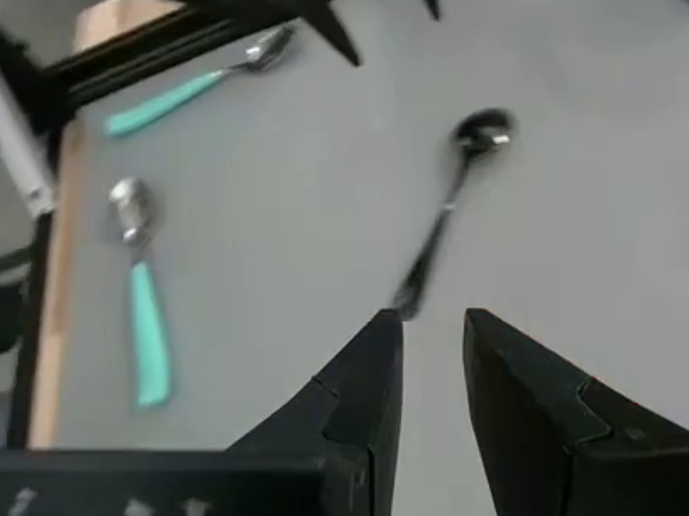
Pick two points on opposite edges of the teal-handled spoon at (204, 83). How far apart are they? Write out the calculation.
Real span: about 18.9 cm
Opposite edges: (108, 134), (292, 37)
Span in the image = sqrt((292 - 108)^2 + (134 - 37)^2) = 208 px
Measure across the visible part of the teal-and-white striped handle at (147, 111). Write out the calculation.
Real span: about 11.9 cm
Opposite edges: (105, 131), (223, 77)
Span in the image = sqrt((223 - 105)^2 + (131 - 77)^2) = 130 px
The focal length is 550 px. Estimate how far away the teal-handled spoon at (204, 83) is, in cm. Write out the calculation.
Distance from the camera = focal length * real span / span in the image = 550 * 18.9 / 208 = 50.0 cm
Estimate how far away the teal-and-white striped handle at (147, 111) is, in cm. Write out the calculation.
Distance from the camera = focal length * real span / span in the image = 550 * 11.9 / 130 = 50.3 cm
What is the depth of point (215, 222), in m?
0.42
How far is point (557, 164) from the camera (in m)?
0.36
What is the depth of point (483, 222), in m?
0.35
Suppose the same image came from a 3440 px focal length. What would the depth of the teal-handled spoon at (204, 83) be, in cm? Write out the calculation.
Distance from the camera = focal length * real span / span in the image = 3440 * 18.9 / 208 = 312.6 cm
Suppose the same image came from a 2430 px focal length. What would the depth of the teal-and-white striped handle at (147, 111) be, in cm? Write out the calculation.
Distance from the camera = focal length * real span / span in the image = 2430 * 11.9 / 130 = 222.4 cm
